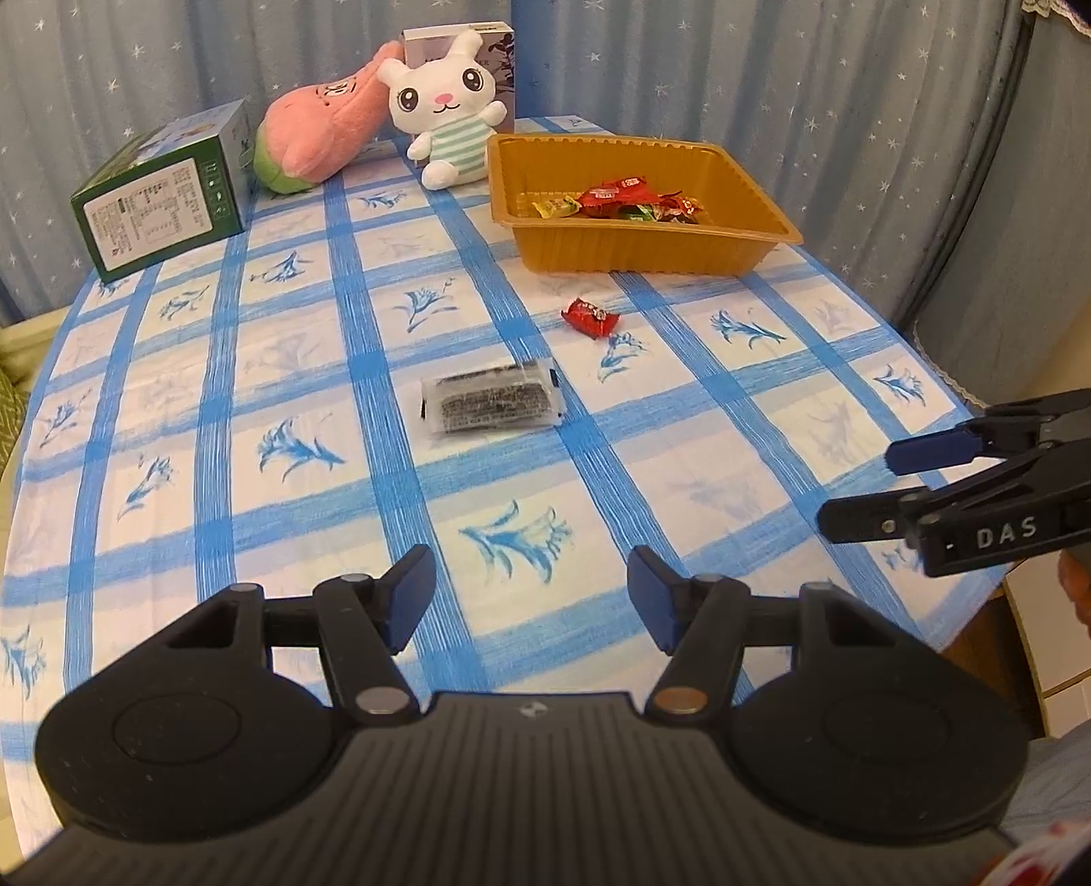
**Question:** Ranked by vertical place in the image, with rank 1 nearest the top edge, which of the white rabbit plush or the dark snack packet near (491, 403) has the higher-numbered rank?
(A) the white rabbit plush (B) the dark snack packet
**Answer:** B

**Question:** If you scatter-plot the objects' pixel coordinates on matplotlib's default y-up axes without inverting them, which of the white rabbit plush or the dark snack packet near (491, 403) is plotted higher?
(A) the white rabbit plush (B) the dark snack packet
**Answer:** B

